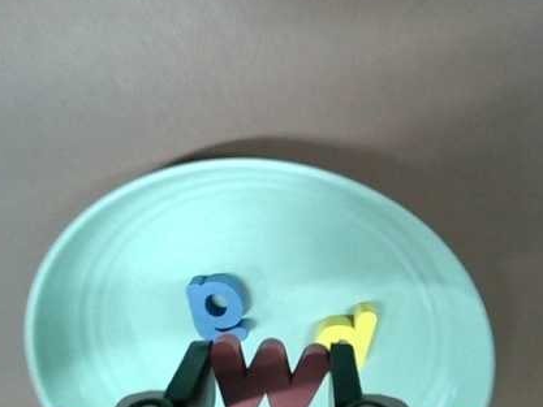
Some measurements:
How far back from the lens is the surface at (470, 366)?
21.2 cm

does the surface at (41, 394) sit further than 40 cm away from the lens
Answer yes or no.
no

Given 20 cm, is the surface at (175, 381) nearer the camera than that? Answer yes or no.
yes

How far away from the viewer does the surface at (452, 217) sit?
21.0 cm

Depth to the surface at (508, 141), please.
19.5 cm

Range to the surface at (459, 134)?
19.6 cm

